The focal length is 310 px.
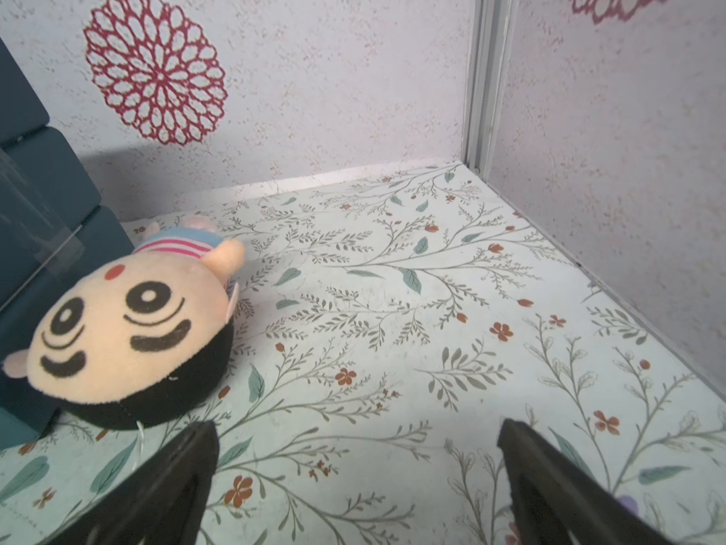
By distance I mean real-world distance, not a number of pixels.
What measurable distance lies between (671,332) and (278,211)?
0.444 metres

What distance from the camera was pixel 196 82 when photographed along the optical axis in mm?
425

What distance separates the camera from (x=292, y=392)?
22.6 centimetres

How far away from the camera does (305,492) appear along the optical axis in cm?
17.9

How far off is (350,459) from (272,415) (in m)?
0.063

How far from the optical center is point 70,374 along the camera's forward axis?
16.8 cm

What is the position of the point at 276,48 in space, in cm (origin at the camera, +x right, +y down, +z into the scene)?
(-12.2, -29.3, 42.0)

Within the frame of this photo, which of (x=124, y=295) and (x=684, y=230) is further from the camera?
(x=684, y=230)

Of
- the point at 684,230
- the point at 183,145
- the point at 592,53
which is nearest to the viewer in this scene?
the point at 684,230

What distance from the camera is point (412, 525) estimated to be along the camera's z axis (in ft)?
0.545

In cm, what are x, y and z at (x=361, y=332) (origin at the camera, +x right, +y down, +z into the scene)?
(-0.2, 4.7, 26.0)

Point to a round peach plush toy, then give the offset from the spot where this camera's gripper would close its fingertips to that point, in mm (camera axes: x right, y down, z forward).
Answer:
[124,340], offset (-135, -13, 75)

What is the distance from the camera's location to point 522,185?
17.63 inches

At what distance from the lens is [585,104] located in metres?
0.323

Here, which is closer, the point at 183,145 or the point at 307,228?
the point at 307,228

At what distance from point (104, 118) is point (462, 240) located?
52.1 centimetres

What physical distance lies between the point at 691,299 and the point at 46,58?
2.437ft

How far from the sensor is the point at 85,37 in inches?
14.81
